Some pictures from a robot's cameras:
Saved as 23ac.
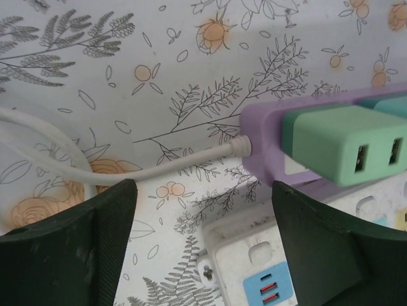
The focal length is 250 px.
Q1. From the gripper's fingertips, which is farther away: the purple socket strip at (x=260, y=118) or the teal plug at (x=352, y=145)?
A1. The teal plug.

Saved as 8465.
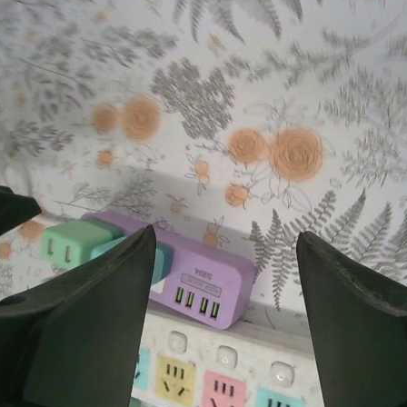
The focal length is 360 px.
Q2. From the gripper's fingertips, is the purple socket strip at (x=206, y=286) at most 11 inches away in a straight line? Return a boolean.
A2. True

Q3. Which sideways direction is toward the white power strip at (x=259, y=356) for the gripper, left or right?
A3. Right.

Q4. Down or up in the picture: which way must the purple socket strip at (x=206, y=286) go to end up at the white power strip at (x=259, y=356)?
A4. Down.

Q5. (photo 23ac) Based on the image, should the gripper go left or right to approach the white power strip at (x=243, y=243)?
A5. Right.

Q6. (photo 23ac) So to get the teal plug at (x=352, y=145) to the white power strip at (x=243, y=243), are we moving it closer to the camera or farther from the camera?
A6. Farther.

